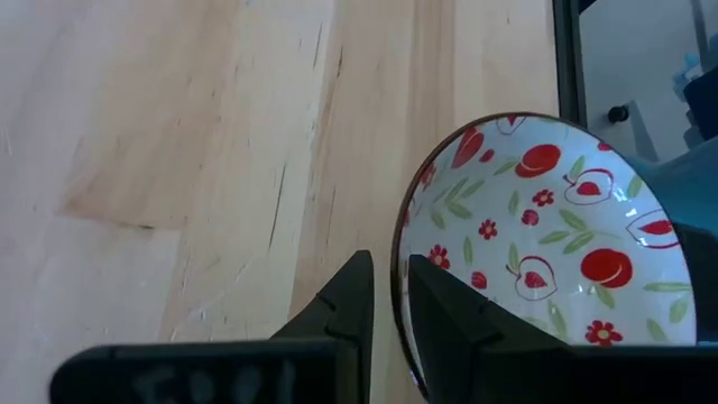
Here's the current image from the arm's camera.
Query: In this picture, how far from the camera is the spot at pixel (384,45) in cm? Tell me briefly.
Result: Close to 18.6 cm.
Query: Distance of the spot at pixel (309,286) from camera < 30 cm? (yes/no)
Result: Yes.
Query: How much extra depth does the spot at pixel (614,33) have over the spot at pixel (318,121) in cm? Tell me briefly.
Result: My estimate is 122.1 cm.
Query: What's the distance to the spot at pixel (231,277) from the camera position in cm? Tell me briefly.
Result: The spot at pixel (231,277) sits about 14.1 cm away.
Query: The spot at pixel (436,319) — depth in cm? Tell me briefly.
Result: 7.7 cm.
